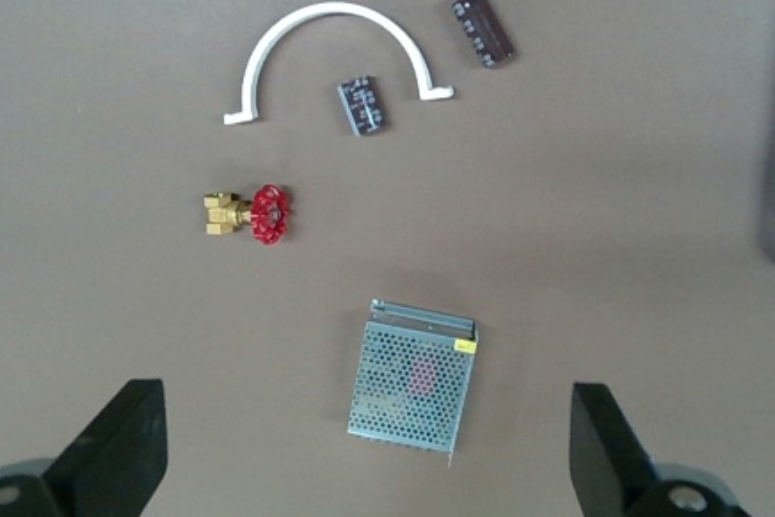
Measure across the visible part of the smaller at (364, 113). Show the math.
Physical span ≈ 4.7 cm
Endpoints: (354, 81), (371, 133)
Span in pixels = √((371 - 354)² + (133 - 81)²) = 55 px
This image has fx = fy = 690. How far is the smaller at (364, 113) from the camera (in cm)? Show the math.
Depth = focal length · physical span / span in pixels = 690 · 4.7 / 55 = 59.0 cm
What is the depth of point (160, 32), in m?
0.613
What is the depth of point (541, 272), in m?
0.627
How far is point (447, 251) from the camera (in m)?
0.629
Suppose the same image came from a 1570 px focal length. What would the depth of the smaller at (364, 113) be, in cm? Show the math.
Depth = focal length · physical span / span in pixels = 1570 · 4.7 / 55 = 134.2 cm
